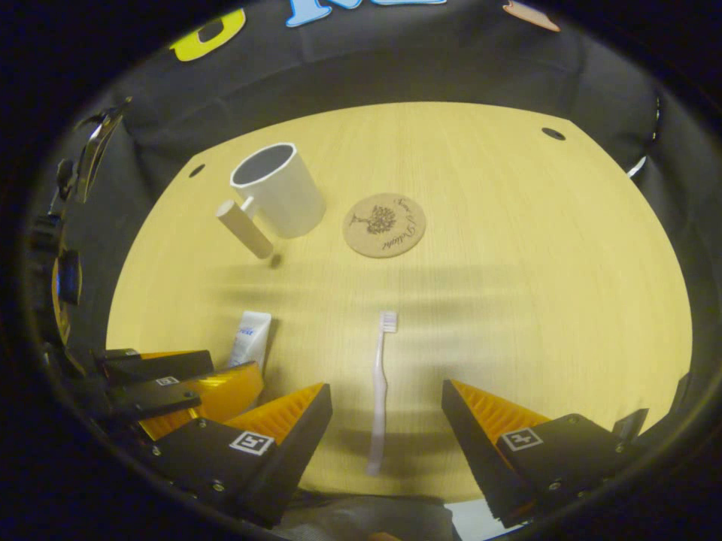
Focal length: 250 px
### What's the camera's distance to the toothbrush at [380, 391]? (Unit: mm) A rough figure will do.
178 millimeters

### What distance is point [486, 311] from the camera at? (Unit: mm) A rough figure will do.
195 millimeters

### what depth is point [482, 121] at
(Unit: mm) A rough figure will do.
344 millimeters

### how far between the toothbrush at [380, 391] and point [409, 211]
(Unit: mm) A rough figure will do.
213 millimeters

### Would you say point [382, 101] or point [478, 352] is farther from the camera?
point [382, 101]

### Quick one: depth of point [557, 397]? (Unit: mm) A rough figure will do.
135 millimeters

